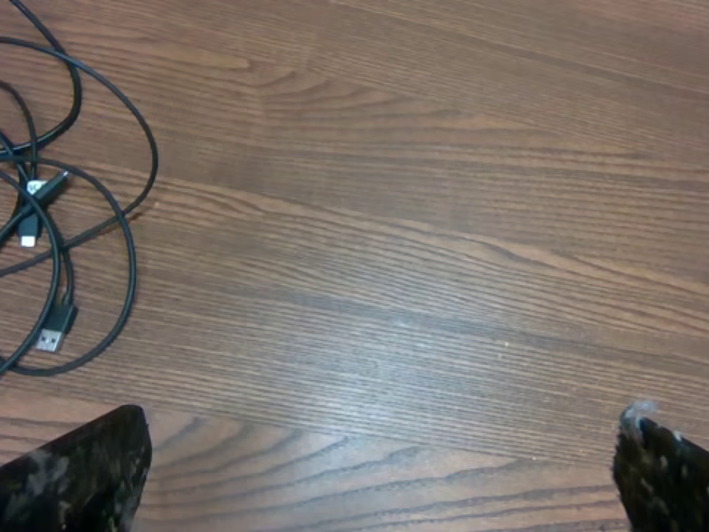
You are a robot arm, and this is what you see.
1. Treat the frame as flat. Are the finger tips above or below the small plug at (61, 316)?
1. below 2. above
1
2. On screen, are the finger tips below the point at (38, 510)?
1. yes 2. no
2
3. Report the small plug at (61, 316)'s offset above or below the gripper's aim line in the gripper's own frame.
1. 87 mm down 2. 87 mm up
1
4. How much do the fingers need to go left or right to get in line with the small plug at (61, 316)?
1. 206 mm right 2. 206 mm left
2
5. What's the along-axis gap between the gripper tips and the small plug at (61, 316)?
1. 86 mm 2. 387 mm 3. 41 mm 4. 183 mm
4
